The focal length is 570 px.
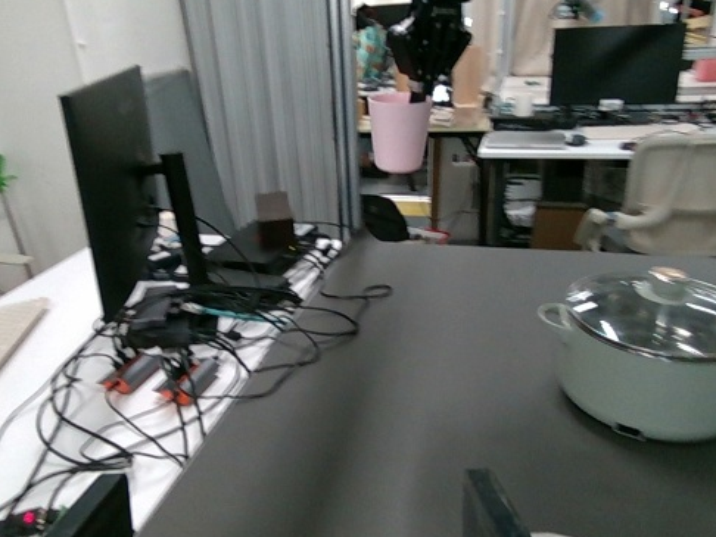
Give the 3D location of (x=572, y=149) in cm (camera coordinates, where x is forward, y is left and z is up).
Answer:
(228.4, -83.7, 46.6)

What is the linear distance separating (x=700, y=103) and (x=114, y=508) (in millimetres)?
2975

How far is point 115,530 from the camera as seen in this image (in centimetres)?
13.7

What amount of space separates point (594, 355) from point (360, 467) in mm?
332

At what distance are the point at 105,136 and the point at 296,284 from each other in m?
0.511

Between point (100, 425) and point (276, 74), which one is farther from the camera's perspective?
point (276, 74)

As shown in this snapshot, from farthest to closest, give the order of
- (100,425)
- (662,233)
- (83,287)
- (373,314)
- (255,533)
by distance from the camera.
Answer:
(662,233)
(83,287)
(373,314)
(100,425)
(255,533)

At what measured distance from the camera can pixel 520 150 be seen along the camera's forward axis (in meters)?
2.308

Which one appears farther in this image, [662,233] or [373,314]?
[662,233]

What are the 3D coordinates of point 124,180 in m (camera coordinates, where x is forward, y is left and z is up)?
(0.902, 0.374, 0.141)

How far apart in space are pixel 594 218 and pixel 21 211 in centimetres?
238.4

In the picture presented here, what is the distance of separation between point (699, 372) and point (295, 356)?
22.92 inches

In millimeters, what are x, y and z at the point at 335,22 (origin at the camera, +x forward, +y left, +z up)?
(1256, 51, 534)

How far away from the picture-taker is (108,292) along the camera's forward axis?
2.633ft

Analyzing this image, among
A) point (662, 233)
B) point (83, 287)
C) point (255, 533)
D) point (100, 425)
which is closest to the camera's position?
point (255, 533)

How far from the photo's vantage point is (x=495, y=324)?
103.4cm

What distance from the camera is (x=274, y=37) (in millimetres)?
2429

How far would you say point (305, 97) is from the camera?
249.1 centimetres

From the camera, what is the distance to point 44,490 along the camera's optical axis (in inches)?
27.63

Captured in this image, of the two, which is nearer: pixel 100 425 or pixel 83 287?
pixel 100 425

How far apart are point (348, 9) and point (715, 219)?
4.860 feet

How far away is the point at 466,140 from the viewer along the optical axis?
280.5 centimetres

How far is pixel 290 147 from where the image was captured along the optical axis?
2597 mm
